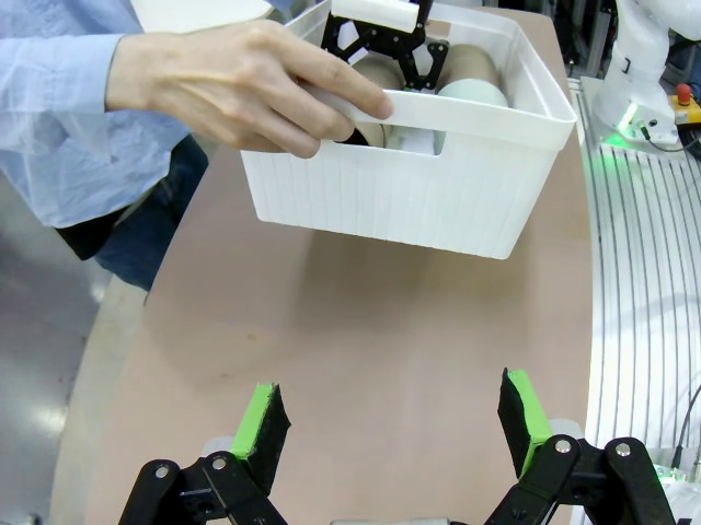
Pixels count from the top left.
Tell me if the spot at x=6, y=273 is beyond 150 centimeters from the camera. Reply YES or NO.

YES.

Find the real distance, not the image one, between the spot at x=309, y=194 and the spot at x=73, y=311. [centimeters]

199.8

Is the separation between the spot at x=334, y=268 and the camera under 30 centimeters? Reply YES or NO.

NO.

